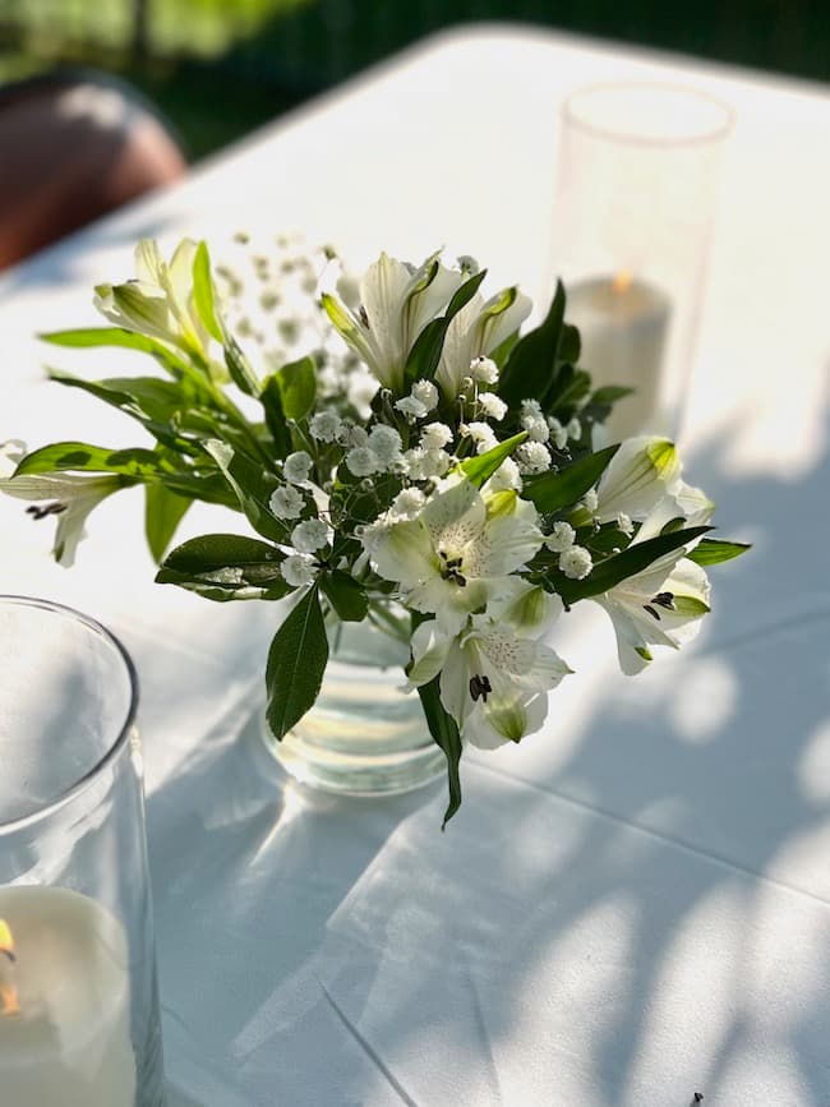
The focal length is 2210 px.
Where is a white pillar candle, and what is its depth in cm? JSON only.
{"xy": [623, 344], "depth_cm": 113.8}
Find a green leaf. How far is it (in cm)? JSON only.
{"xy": [623, 564], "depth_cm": 81.0}
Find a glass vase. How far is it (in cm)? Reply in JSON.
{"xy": [362, 722], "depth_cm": 92.8}
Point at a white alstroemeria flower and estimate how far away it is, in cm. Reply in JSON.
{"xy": [455, 549], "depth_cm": 78.3}
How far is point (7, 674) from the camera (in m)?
0.759
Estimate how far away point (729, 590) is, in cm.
107.3
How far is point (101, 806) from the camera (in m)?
0.721
